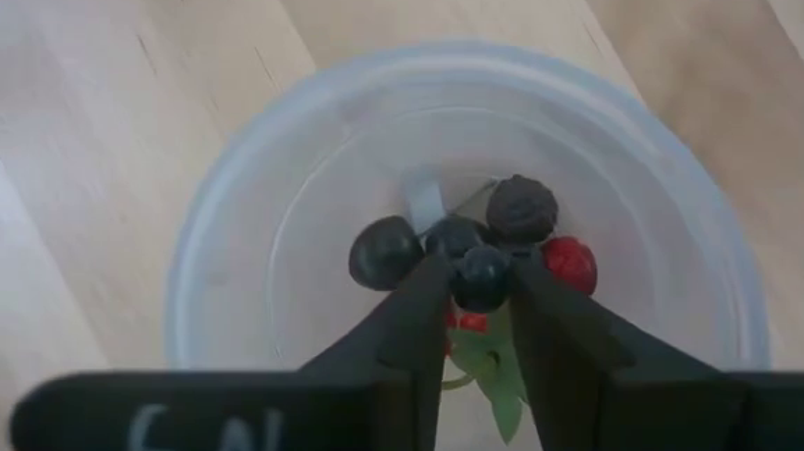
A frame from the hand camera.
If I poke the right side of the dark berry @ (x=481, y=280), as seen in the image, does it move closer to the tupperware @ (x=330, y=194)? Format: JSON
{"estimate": "yes"}
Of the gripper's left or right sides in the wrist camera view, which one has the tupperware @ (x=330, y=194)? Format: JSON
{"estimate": "left"}
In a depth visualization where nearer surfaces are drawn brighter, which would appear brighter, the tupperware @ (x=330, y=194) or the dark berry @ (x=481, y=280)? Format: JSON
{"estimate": "the dark berry"}
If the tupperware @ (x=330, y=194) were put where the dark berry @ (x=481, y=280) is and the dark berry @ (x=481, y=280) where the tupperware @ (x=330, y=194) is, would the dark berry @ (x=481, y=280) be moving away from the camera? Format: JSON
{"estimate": "yes"}
